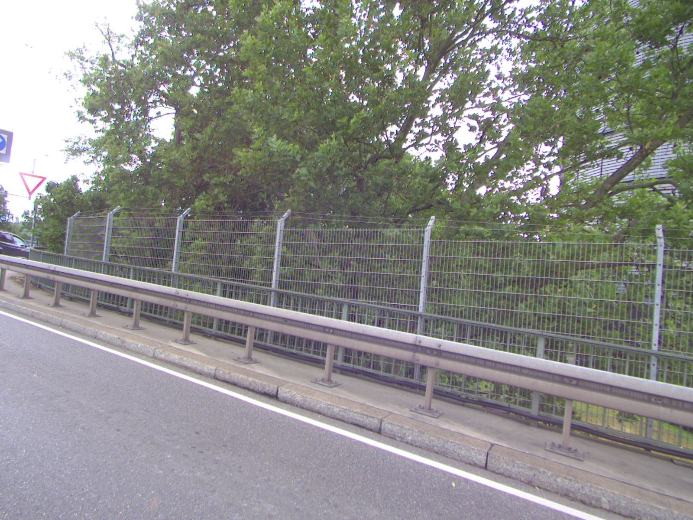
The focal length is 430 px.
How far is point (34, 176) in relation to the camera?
14.2 m

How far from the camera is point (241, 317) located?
600 cm

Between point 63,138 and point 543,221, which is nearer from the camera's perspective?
point 543,221

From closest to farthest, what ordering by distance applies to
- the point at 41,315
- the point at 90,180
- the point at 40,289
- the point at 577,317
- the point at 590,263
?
1. the point at 590,263
2. the point at 577,317
3. the point at 41,315
4. the point at 40,289
5. the point at 90,180

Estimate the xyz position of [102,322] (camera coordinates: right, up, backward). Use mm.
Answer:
(-4442, -1088, -7535)

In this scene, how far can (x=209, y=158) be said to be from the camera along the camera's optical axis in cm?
1178

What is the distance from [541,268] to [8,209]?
55.8 m

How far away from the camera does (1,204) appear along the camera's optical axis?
41.5m

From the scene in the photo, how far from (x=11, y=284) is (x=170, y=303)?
809 cm

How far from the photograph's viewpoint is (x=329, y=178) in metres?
7.90

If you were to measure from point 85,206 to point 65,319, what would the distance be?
30.2 feet

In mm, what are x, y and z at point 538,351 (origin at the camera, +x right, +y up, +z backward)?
(2615, -1210, -5956)

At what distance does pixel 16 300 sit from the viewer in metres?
8.71

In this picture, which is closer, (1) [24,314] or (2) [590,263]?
(2) [590,263]

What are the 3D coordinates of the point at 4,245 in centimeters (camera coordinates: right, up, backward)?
(-1750, 75, -2111)

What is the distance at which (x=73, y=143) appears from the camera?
740 inches

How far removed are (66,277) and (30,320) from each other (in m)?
1.05

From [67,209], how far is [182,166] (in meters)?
6.61

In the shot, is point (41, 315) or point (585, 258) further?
point (41, 315)

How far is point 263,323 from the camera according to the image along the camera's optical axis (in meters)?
5.79

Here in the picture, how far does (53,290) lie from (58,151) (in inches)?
480

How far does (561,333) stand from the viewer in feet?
19.2

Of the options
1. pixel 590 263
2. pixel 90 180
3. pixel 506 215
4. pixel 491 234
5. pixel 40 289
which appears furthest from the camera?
pixel 90 180
